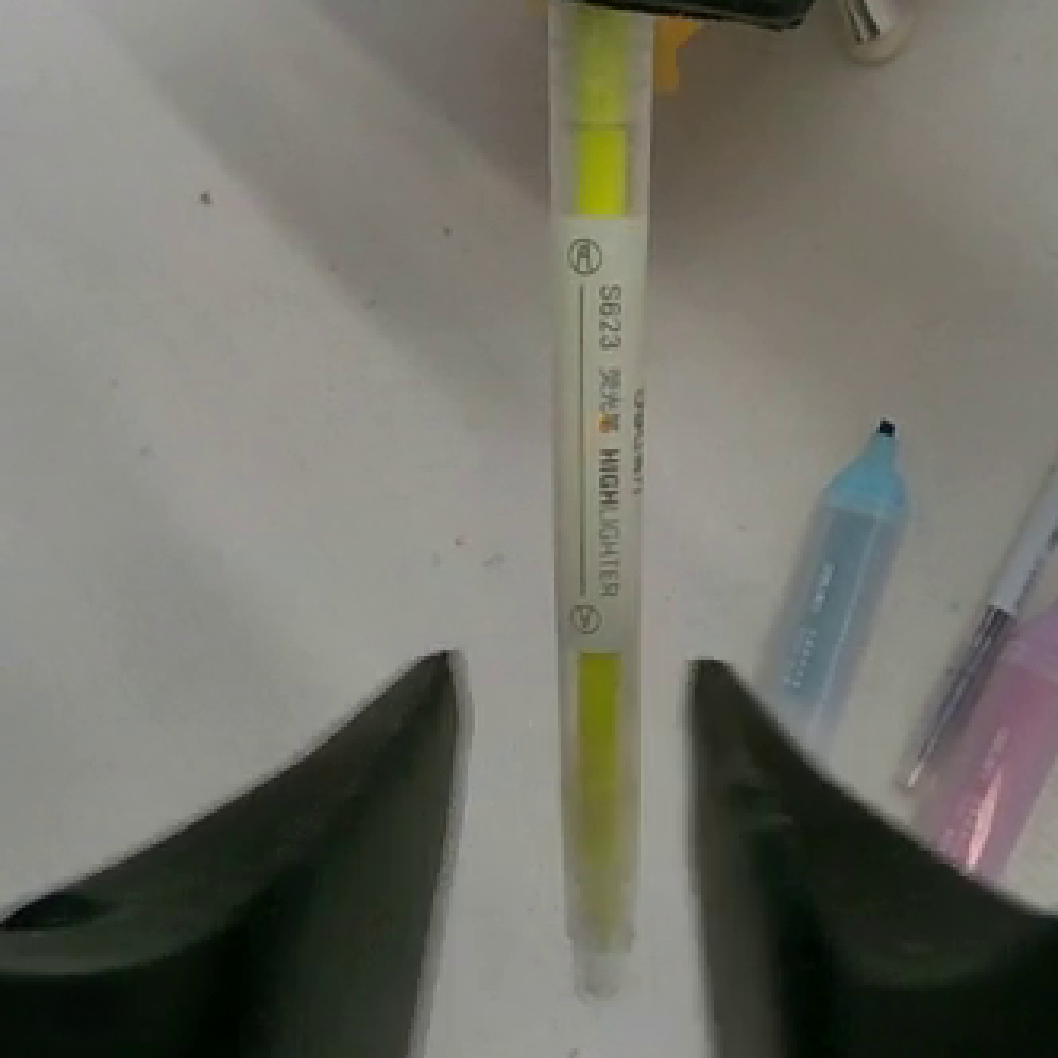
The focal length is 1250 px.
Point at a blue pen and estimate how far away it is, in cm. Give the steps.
Location: (839, 578)
Edge pixels: (797, 569), (878, 598)
Span in pixels = √((878 − 797)² + (598 − 569)²) = 86 px
True span ≈ 2.4 cm
Depth = focal length × true span ÷ span in pixels = 1250 × 2.4 ÷ 86 = 34.9 cm
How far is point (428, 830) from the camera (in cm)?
13.7
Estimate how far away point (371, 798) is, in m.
0.103
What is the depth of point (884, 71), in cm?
41.1
